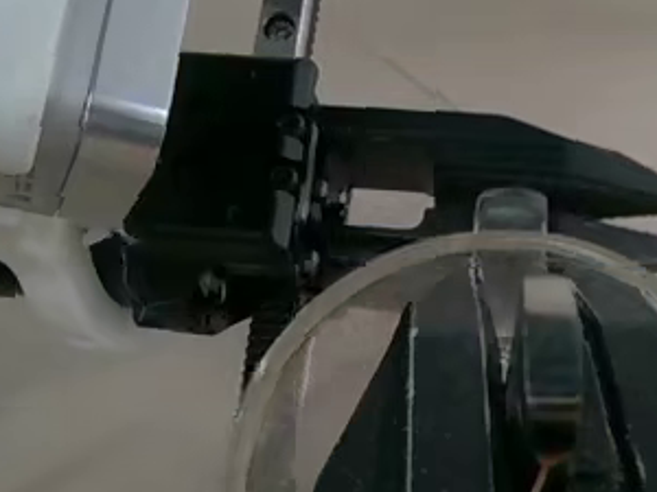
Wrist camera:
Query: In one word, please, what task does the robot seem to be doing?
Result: Grasping
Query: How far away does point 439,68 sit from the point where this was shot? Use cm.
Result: 37 cm.
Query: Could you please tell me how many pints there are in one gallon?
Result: Eight pints
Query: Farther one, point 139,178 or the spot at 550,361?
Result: Point 139,178.
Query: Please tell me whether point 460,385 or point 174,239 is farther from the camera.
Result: Point 174,239.
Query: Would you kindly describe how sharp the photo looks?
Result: Soft and slightly blurry
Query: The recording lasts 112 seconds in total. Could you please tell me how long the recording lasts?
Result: 112 seconds
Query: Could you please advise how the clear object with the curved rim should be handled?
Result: Please grip it gently and keep it steady, as it may crack or scratch.
